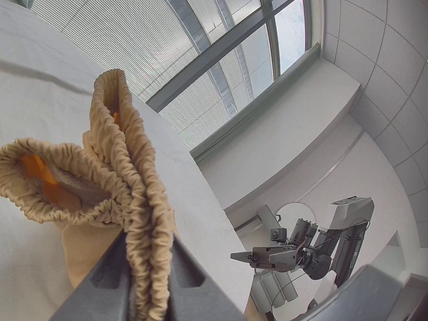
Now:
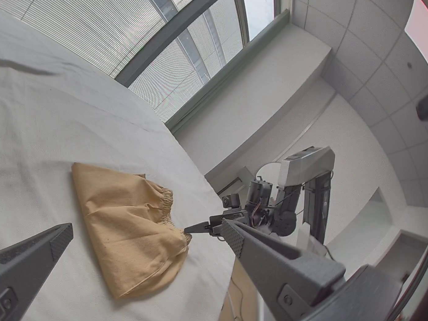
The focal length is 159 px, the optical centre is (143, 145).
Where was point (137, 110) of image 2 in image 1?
[166, 138]
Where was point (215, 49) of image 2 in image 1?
[243, 79]
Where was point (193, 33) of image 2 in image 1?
[223, 62]
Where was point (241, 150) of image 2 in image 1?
[264, 187]
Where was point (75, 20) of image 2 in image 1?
[114, 42]
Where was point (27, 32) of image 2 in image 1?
[69, 48]
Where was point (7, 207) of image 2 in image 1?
[38, 235]
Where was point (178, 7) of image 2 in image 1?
[210, 37]
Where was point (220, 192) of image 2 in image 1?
[236, 229]
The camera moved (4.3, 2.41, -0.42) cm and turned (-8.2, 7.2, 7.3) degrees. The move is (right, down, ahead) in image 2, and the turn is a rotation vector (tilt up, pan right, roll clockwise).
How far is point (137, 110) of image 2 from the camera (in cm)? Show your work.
Match in image 1: (166, 138)
Lens distortion: small
Without the rotation = (166, 138) rotated by (8.2, -7.2, -7.3) degrees = (144, 113)
Parallax in x = 144 - 137 = 7 px, too small to triangulate
Estimated depth ≈ 105.4 cm
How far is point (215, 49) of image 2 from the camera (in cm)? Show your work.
Match in image 1: (243, 79)
Lens distortion: too large to triangulate
Estimated depth ≈ 164.3 cm
